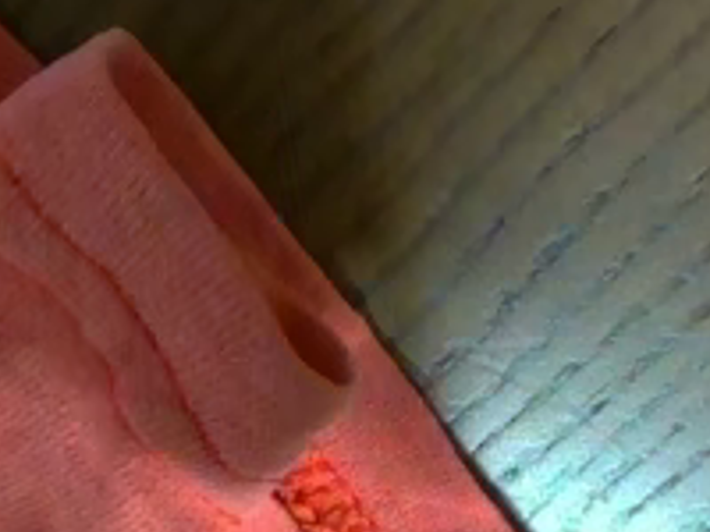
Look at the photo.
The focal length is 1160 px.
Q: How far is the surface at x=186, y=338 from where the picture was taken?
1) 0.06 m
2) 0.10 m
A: 2
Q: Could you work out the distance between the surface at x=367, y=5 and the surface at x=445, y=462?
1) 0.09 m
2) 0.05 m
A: 2
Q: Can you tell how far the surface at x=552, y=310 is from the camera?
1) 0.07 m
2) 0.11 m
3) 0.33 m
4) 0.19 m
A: 2
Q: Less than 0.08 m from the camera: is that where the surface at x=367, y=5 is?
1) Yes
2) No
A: 2
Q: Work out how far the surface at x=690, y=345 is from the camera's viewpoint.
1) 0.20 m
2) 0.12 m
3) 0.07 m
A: 2
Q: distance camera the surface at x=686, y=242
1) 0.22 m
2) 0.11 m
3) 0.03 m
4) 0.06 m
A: 2
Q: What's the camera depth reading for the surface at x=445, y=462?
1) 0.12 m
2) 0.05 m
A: 1
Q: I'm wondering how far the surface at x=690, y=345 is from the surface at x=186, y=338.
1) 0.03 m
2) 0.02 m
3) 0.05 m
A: 3
